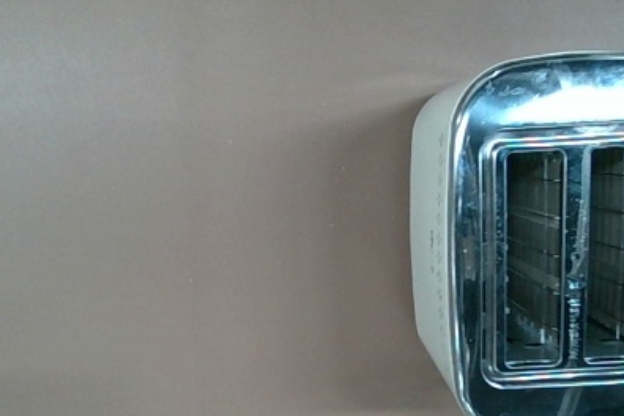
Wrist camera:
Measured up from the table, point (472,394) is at 174 millimetres.
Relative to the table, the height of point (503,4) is 0 millimetres.
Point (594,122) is 181 millimetres above the table.
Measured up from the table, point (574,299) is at 172 millimetres.
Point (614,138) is 180 millimetres above the table.
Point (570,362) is 172 millimetres above the table.
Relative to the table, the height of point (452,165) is 174 millimetres.
